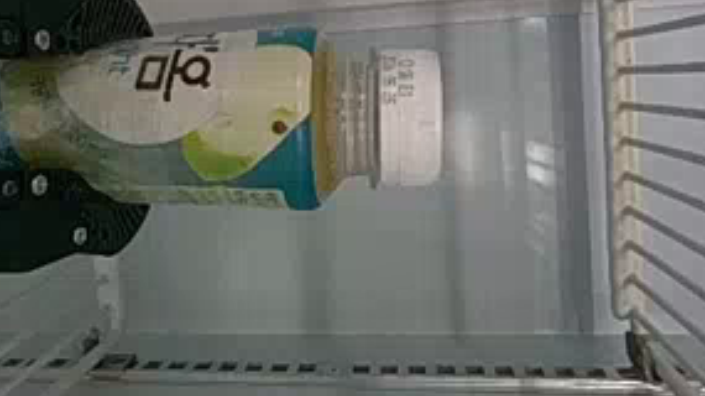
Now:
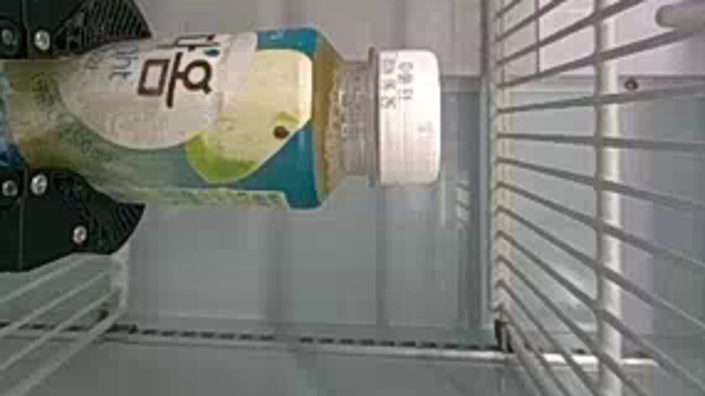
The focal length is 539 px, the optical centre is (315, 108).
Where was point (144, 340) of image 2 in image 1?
[145, 378]
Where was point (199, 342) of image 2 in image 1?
[216, 378]
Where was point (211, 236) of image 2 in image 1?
[226, 231]
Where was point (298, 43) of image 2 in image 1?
moved
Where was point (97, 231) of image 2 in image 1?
on the gripper
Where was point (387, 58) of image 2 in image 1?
moved
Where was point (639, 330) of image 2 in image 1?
out of view
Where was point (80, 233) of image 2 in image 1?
on the gripper
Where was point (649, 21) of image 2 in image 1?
out of view
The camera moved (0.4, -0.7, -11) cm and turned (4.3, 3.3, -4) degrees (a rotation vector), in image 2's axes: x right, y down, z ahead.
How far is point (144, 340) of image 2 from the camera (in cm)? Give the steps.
Match in image 1: (145, 378)
Lens distortion: small
Corrected for the turn = (145, 378) rotated by (-4.3, -3.3, 4) degrees = (81, 423)
Shift in y = 423 - 340 = 83 px
Pixels from centre = 423 - 108 = 315 px
Depth = (focal length × move down - pixels from centre × move ahead) / shift = (539 × (-0.7) - 315 × (-11)) / 83 = (-377.3 - (-3465)) / 83 = 3087.7 / 83 = 37.2 cm
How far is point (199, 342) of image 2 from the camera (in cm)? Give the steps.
Match in image 1: (216, 378)
Lens distortion: small
Corrected for the turn = (216, 378) rotated by (-4.3, -3.3, 4) degrees = (157, 426)
Shift in y = 426 - 342 = 84 px
Pixels from centre = 426 - 108 = 318 px
Depth = (focal length × move down - pixels from centre × move ahead) / shift = (539 × (-0.7) - 318 × (-11)) / 84 = (-377.3 - (-3498)) / 84 = 3120.7 / 84 = 37.2 cm
